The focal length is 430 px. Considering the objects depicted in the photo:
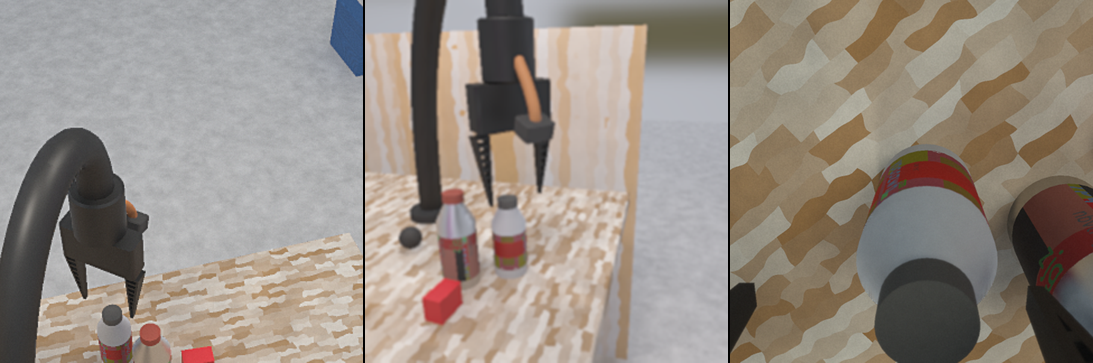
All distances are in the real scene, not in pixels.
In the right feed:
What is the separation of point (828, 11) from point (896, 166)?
3.32 inches

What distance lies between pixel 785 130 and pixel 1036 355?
0.669ft

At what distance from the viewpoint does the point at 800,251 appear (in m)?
0.25

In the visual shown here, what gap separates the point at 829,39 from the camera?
8.43 inches

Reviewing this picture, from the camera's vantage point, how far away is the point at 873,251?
144mm

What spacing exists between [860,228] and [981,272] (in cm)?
11.6

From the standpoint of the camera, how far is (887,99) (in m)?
0.22

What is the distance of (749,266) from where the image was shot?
0.834 feet

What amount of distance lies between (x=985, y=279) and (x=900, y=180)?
0.175 feet

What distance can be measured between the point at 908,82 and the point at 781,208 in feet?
0.33

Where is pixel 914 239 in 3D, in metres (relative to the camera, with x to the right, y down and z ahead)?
(0.001, 0.018, 0.136)

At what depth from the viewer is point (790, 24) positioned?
0.697 ft

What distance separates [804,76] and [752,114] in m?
0.04

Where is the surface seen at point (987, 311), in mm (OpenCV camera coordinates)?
(46, 79, 259)

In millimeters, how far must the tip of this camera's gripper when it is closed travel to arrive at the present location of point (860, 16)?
146

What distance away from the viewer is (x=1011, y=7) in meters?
0.21

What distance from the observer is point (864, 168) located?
0.23 m

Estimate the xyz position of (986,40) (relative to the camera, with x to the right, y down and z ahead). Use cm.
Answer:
(3.7, -7.0, 21.2)

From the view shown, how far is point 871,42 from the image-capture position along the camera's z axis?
0.21m
